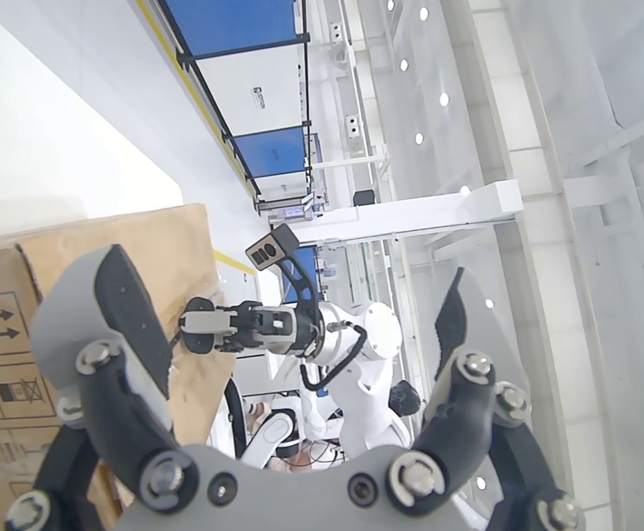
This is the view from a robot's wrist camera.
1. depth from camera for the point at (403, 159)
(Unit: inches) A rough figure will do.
257 in
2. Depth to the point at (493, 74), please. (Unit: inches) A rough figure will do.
182 in
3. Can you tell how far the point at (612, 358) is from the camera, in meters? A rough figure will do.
4.36 m
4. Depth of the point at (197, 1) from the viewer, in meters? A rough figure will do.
2.18 m
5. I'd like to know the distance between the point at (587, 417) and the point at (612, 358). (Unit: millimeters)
868 mm
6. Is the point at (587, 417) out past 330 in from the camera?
No
